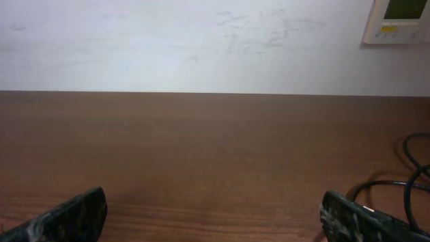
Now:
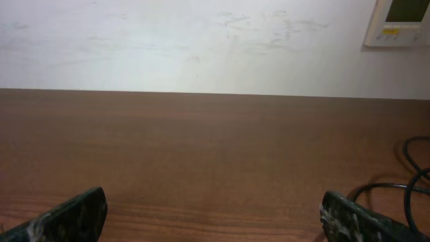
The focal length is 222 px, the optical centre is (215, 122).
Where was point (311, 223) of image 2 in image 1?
[311, 222]
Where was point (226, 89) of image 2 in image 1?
[226, 88]
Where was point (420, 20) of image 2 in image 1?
[419, 17]
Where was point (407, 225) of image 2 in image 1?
[407, 223]
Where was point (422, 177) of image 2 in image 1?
[421, 174]
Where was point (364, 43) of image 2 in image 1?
[363, 40]
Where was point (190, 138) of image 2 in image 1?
[190, 138]
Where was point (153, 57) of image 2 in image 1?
[152, 57]
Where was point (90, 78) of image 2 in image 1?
[89, 79]
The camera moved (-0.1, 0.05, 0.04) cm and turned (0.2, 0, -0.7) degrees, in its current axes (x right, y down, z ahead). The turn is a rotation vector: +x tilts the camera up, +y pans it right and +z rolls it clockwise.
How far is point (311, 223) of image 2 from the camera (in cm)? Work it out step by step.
Match in image 1: (311, 222)
Lens distortion: small
Corrected for the turn = (311, 222) rotated by (-0.2, 0, 0.7) degrees = (310, 224)
Parallax in x = 310 − 311 = -1 px, too small to triangulate
Depth ≈ 27.3 cm
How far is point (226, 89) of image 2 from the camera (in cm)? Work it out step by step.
Match in image 1: (226, 88)
Lens distortion: small
Corrected for the turn = (226, 88) rotated by (-0.2, 0, 0.7) degrees = (226, 89)
Parallax in x = 226 − 226 = 0 px, too small to triangulate
Depth ≈ 61.9 cm
